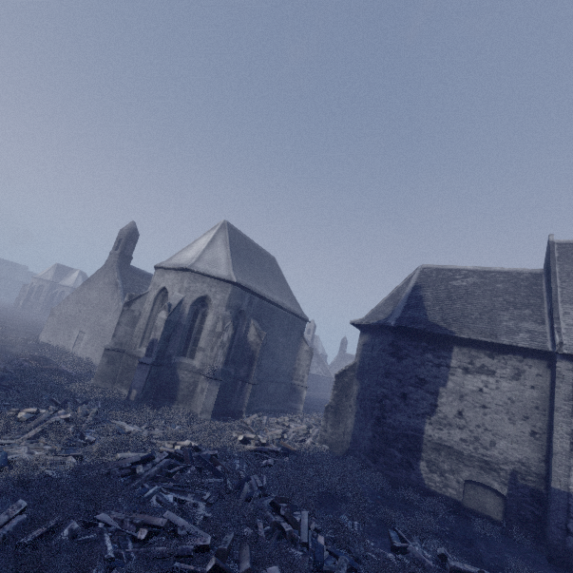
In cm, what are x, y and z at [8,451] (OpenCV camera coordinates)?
(-719, 428, 772)

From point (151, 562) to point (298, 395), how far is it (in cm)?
1964

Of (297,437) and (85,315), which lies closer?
(297,437)

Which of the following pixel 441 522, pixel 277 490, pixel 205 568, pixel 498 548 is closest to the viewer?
pixel 205 568

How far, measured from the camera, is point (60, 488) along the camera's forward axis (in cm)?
666

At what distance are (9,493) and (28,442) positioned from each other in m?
2.87

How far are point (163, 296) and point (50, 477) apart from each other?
11706 millimetres

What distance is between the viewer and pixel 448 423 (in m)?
13.2

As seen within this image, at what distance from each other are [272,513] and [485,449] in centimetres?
934

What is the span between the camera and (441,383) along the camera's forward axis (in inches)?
544

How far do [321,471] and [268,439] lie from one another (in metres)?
2.88

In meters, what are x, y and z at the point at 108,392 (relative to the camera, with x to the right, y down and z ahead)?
(-8.94, 5.36, 15.10)

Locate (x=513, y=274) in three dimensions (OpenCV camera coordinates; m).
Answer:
(12.06, -0.64, 16.45)

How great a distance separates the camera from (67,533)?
5.35 metres

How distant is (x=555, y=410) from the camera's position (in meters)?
11.3

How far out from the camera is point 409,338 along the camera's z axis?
15059 millimetres

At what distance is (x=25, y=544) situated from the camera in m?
4.87

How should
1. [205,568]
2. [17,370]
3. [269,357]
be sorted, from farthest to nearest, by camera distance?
1. [269,357]
2. [17,370]
3. [205,568]

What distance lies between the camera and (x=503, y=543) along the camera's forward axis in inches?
426

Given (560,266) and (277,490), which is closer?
(277,490)

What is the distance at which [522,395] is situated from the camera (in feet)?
40.6

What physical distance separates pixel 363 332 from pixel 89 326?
23.2 m

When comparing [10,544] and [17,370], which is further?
[17,370]
